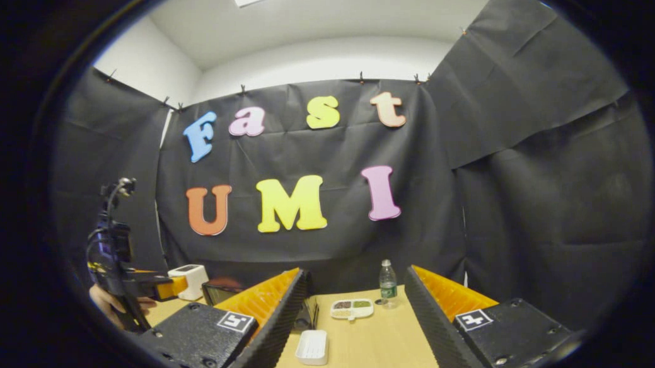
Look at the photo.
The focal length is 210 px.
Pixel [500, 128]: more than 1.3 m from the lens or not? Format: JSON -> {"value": false}
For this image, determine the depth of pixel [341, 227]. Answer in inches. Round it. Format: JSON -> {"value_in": 38}
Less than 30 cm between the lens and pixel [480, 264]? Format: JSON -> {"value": false}
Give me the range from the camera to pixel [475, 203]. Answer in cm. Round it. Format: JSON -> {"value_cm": 76}
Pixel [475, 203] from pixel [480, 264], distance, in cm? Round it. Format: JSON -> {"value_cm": 34}
